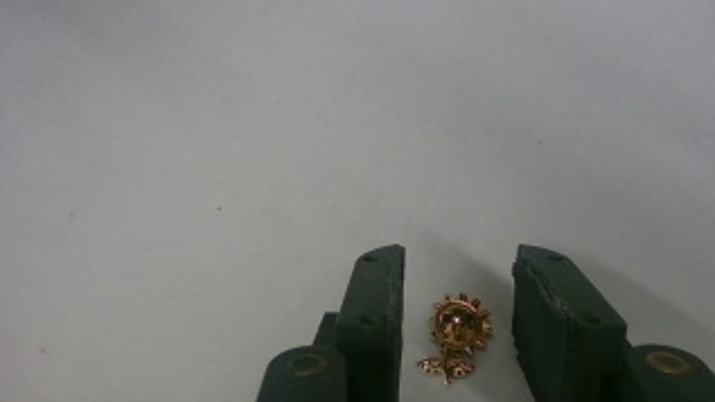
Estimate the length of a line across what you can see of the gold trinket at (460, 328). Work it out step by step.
True size ≈ 2.1 cm
Edges: (445, 382), (469, 297)
Size in the image = √((469 − 445)² + (382 − 297)²) = 88 px
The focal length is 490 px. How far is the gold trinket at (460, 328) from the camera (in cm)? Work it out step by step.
Depth = focal length × true size / size in the image = 490 × 2.1 / 88 = 11.7 cm
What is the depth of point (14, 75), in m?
0.166
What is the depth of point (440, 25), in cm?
13.2
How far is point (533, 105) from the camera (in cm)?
12.3
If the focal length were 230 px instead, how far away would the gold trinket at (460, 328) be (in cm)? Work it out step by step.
Depth = focal length × true size / size in the image = 230 × 2.1 / 88 = 5.5 cm
